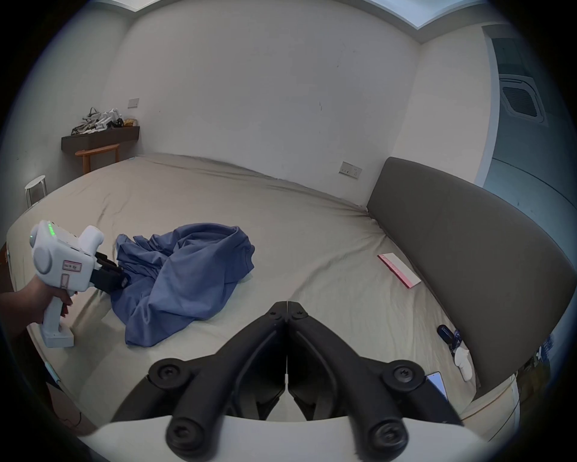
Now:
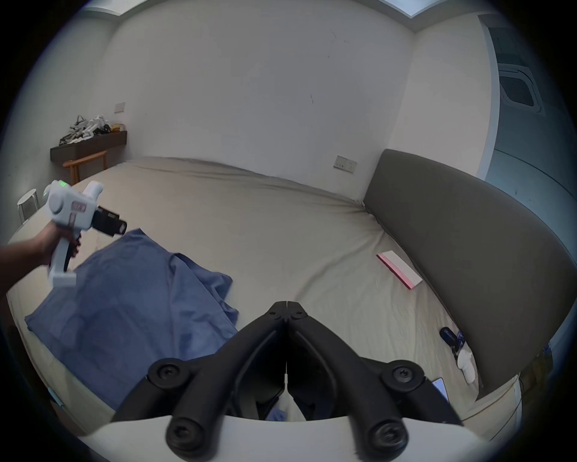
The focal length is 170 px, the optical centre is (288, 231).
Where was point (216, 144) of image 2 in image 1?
[227, 145]
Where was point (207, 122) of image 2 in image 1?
[219, 124]
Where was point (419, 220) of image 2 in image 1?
[419, 224]
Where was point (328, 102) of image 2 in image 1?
[336, 110]
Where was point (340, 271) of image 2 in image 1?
[343, 266]
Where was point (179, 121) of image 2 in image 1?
[192, 120]
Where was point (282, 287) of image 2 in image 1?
[289, 276]
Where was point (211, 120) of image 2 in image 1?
[224, 122]
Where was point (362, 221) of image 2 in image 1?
[365, 224]
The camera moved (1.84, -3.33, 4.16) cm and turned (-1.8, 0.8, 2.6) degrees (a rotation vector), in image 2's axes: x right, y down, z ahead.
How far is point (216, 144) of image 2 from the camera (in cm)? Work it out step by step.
Match in image 1: (227, 145)
Lens distortion: too large to triangulate
Estimated depth ≈ 109.9 cm
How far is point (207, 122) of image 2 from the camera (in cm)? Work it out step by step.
Match in image 1: (219, 124)
Lens distortion: too large to triangulate
Estimated depth ≈ 100.7 cm
